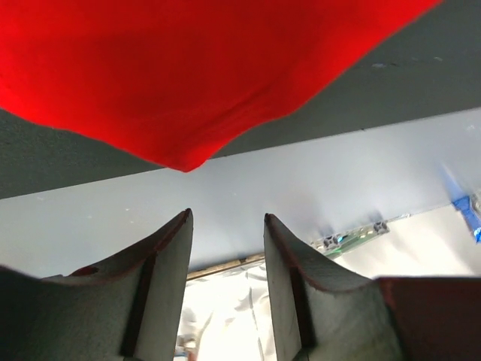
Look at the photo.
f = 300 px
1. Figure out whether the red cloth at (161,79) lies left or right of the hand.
left
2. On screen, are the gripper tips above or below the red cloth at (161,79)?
below
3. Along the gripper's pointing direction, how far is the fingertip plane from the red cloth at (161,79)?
0.006 m
